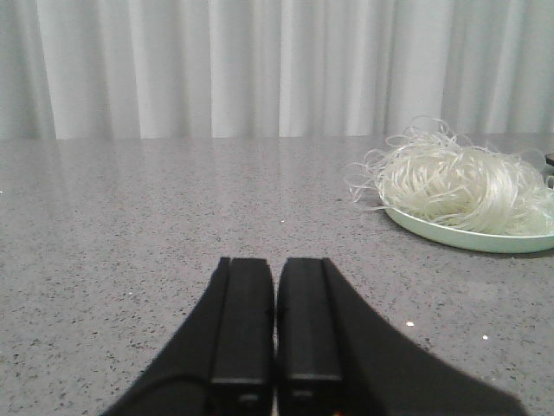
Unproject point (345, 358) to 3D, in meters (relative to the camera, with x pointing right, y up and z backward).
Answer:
(0.012, -0.031, -0.077)

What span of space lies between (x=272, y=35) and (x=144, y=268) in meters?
0.548

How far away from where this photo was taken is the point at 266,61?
0.781 m

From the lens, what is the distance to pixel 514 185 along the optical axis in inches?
14.02

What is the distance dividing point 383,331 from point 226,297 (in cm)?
3.5

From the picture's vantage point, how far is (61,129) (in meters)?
0.791

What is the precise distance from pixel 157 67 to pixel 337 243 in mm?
544

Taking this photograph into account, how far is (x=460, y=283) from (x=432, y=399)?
0.278 m

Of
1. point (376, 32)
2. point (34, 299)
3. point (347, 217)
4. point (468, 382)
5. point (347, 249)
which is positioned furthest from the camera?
point (376, 32)

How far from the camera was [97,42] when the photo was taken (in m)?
0.760

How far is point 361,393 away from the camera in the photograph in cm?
6.8

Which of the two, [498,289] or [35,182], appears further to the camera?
[35,182]

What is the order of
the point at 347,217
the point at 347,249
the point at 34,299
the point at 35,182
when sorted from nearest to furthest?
the point at 34,299, the point at 347,249, the point at 347,217, the point at 35,182

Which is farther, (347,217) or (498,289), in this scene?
(347,217)

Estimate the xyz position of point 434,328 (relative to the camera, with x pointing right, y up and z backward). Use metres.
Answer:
(0.097, -0.087, -0.266)

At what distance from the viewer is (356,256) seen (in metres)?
0.354

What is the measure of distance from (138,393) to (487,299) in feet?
0.940

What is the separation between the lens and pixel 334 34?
769 millimetres

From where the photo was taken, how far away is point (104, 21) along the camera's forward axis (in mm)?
747

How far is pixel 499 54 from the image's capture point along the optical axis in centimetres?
78.2

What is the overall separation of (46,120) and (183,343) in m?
0.859

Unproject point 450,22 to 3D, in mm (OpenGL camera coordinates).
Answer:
(305, 294, -757)

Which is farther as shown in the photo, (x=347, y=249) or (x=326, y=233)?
(x=326, y=233)
